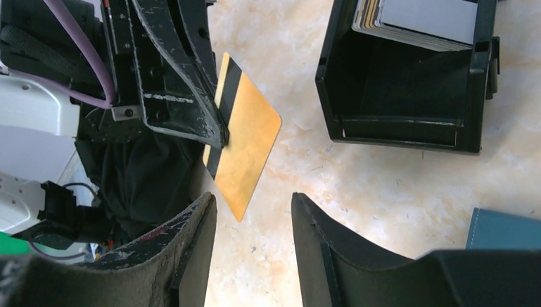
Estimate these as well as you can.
Q1. Tell me by how much the point at (293, 111) is farther from the camera than the point at (452, 215). Measure in mm. Roughly is fine. Use a full sentence.
A1. The range offset of the point at (293, 111) beyond the point at (452, 215) is 123 millimeters.

Q2. What distance is the point at (288, 164) from the camera at? Measure in mm. Roughly is fine. Use a full sentence.
A2. The estimated depth of the point at (288, 164) from the camera is 352 millimeters.

Q3. What's the depth of the point at (462, 245) in this frame? Measure in mm. Roughly is fine. Use a full sentence.
A3. Along the camera's viewing axis, the point at (462, 245) is 235 millimeters out.

Q4. depth from camera for the point at (119, 255)
Measure in mm. Roughly is fine. Use a full sentence.
A4. The depth of the point at (119, 255) is 74 millimeters.

Q5. Depth estimate for the point at (427, 107), please. Measure in mm. Roughly is fine. Use a full sentence.
A5. Along the camera's viewing axis, the point at (427, 107) is 276 millimeters out.

Q6. Say the depth of the point at (387, 274). Measure in mm. Roughly is fine. Use a full sentence.
A6. In this image, the depth of the point at (387, 274) is roughly 43 millimeters.

